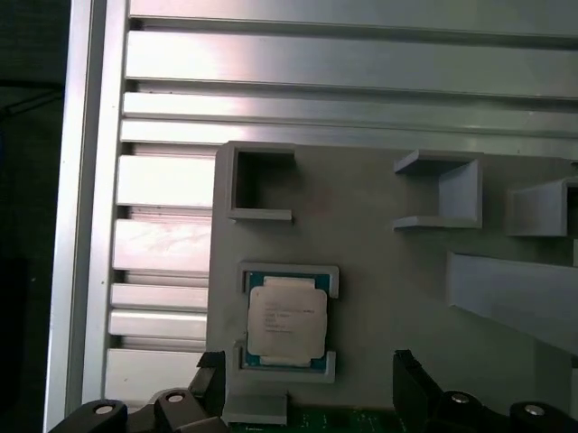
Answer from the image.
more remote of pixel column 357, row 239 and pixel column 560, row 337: Pixel column 357, row 239.
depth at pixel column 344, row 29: 9 inches.
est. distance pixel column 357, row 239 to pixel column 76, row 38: 9 inches.
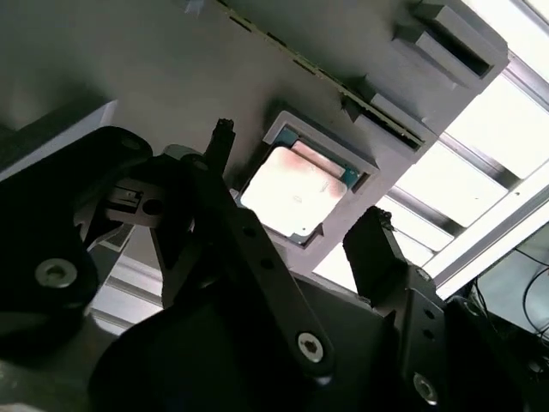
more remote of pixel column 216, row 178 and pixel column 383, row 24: Pixel column 383, row 24.
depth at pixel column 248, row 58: 6 inches.
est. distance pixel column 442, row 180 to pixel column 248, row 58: 5 inches.
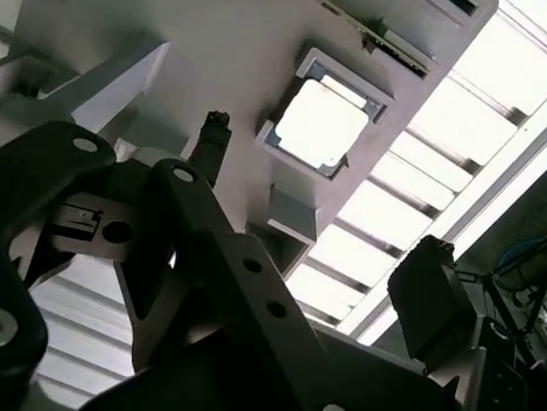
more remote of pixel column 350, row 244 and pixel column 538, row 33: Pixel column 350, row 244.
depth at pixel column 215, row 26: 10 inches.
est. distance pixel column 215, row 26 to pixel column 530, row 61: 7 inches.
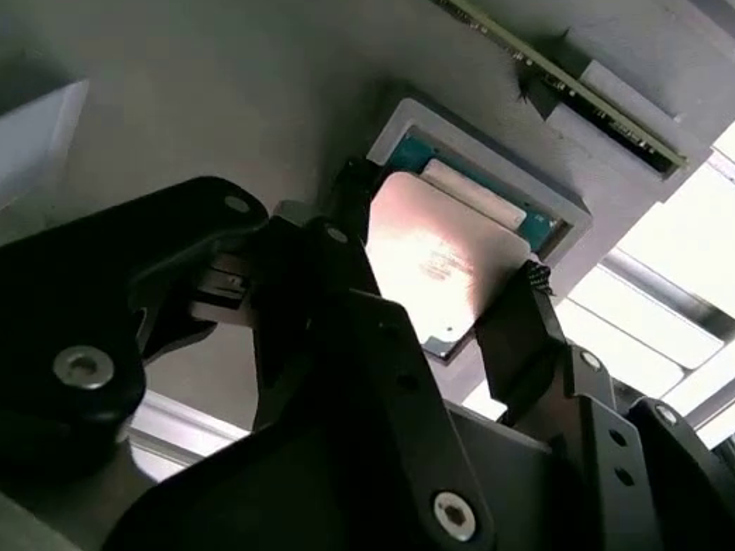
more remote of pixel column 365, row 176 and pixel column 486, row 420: Pixel column 365, row 176.
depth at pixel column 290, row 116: 6 inches.
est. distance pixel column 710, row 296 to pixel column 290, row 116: 5 inches.
